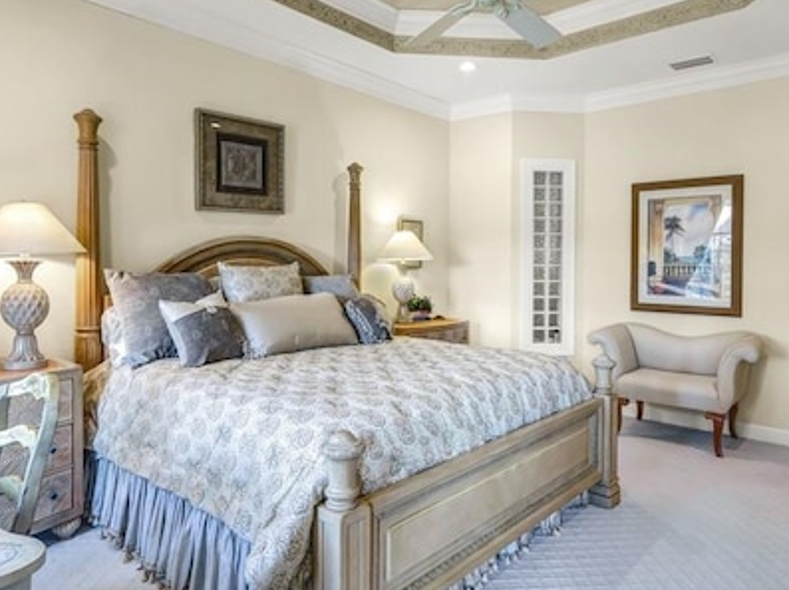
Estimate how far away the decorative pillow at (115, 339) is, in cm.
296.3
